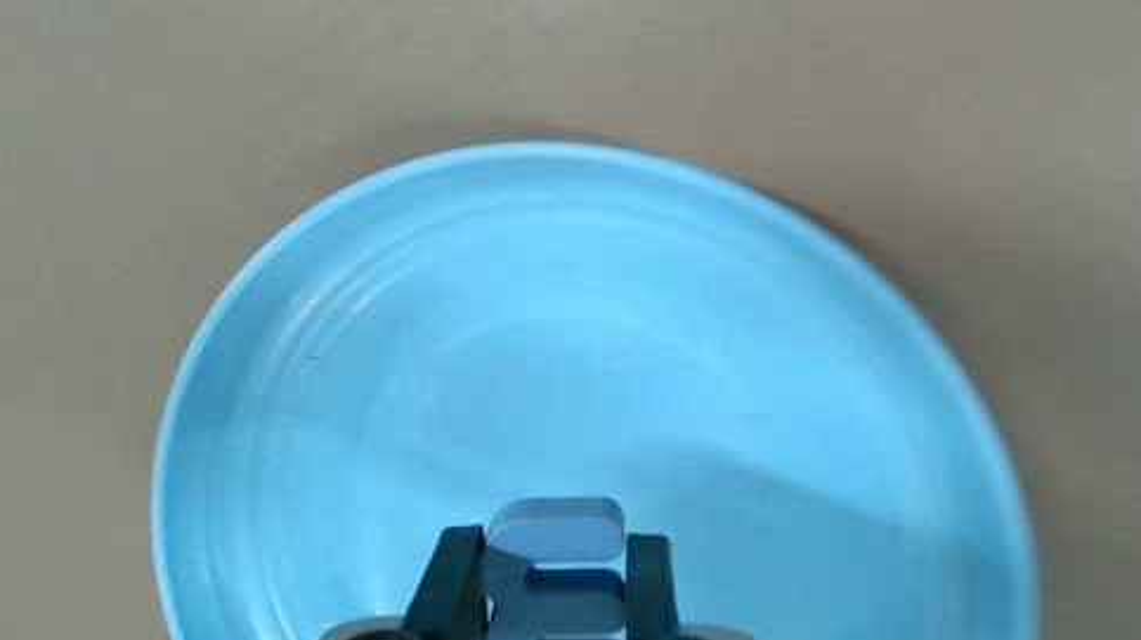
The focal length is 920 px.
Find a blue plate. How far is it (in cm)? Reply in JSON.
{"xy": [499, 322], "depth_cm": 21.2}
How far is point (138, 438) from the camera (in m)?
0.246
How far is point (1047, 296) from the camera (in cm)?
19.5
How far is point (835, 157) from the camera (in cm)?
19.7
